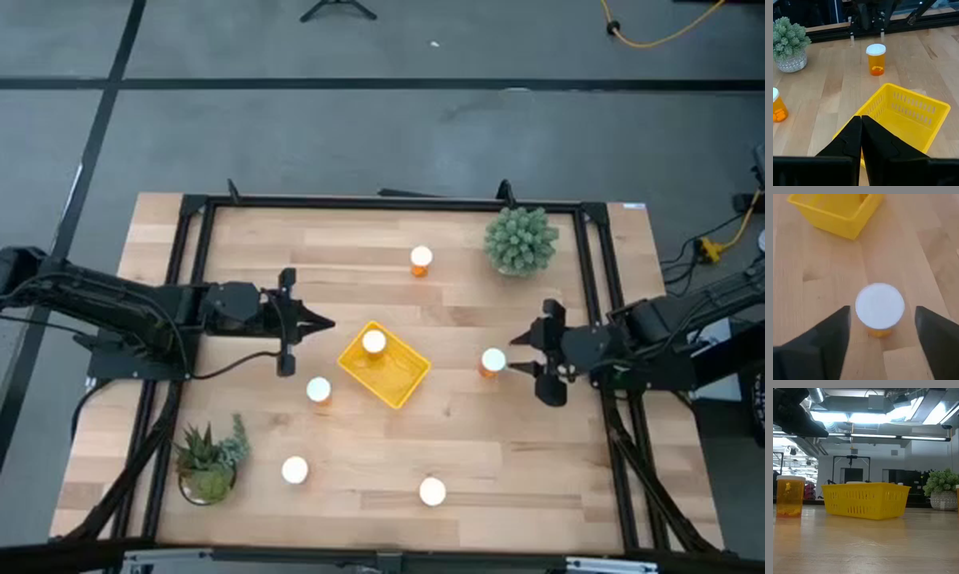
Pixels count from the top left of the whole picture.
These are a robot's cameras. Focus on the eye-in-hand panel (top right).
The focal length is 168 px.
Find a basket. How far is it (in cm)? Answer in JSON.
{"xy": [903, 116], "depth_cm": 31.1}
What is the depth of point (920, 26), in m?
0.566
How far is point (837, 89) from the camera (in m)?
0.405
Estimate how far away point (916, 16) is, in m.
0.545
